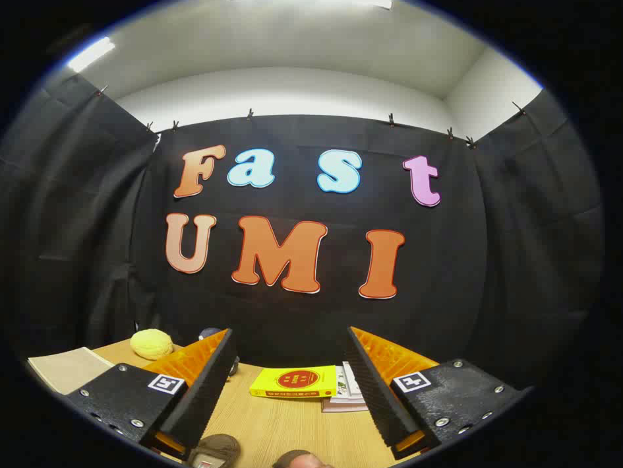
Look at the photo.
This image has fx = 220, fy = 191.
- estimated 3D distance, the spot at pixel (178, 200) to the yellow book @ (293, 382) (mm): 1049
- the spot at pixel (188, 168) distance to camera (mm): 986
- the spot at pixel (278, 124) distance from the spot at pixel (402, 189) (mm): 738
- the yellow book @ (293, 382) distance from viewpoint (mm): 478
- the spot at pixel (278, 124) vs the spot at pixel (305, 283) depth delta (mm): 213
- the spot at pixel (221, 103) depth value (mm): 1164
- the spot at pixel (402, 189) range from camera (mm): 886
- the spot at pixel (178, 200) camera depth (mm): 950
